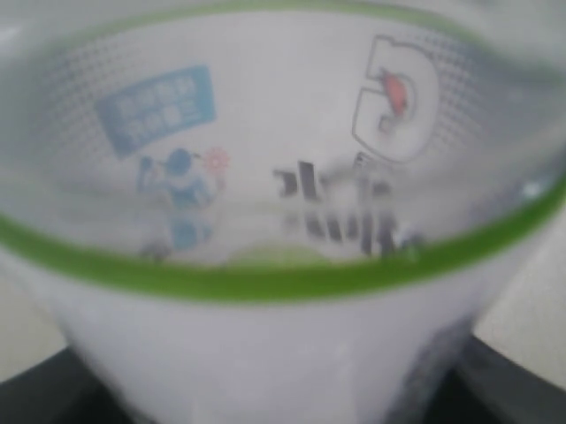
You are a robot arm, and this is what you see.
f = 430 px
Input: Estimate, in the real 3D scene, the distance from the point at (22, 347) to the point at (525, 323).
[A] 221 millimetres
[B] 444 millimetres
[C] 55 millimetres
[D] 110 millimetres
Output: A
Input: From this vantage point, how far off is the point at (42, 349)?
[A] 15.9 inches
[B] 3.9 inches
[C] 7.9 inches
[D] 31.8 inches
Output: C
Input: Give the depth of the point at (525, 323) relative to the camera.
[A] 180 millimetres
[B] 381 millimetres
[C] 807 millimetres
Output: A
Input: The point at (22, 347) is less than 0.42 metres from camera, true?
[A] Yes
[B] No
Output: A
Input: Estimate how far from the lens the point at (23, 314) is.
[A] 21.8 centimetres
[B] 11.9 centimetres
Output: A
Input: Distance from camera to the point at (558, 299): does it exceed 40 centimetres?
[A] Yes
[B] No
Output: B
